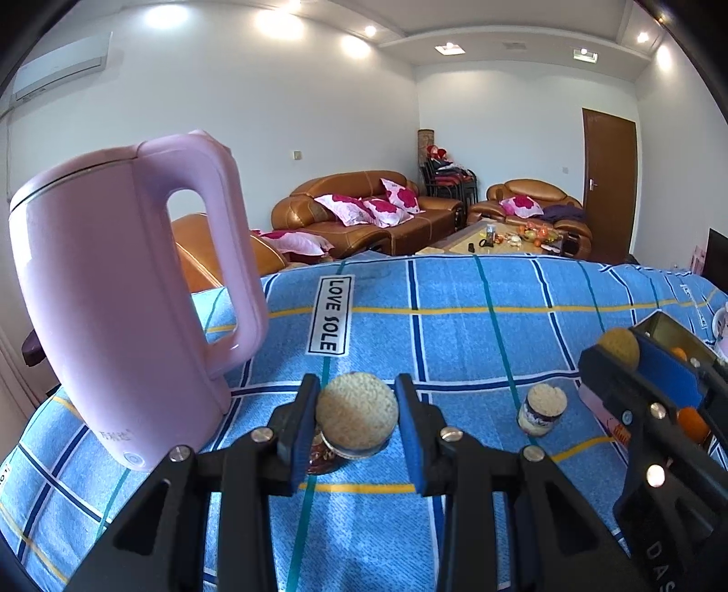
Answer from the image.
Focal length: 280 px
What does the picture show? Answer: A black gripper holds a small round object with a pale, speckled top above a table covered in a blue checked cloth, with a living room behind.
camera to the spot at pixel <325, 487> distance pls
[mm] Format: JSON Answer: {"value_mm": 148}
Of the spot at pixel <571, 178> and the spot at pixel <413, 163>, which has the smaller depth? Format: JSON Answer: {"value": "spot at pixel <571, 178>"}
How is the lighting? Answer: The room is brightly lit by ceiling lights, some of which look blown out.
Check whether the distance from the camera to the blue checked cloth near <455, 328> exceeds 100mm. Format: JSON Answer: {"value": true}
Give me the direct distance from the spot at pixel <429, 233> to the blue checked cloth near <455, 328>. [mm] Format: JSON Answer: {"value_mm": 2441}
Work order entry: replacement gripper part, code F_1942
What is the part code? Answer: The part code is F_1942.
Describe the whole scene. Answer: A wide-angle view looks across a table with a blue checked cloth, where a large pink pitcher or kettle stands on the left and a gripper holds a small round object in the middle. A container with round orange and brownish items sits on the right. Behind the table are brown leather sofas with pink and white cushions, a low table with items on it, and a brown door in a white wall.
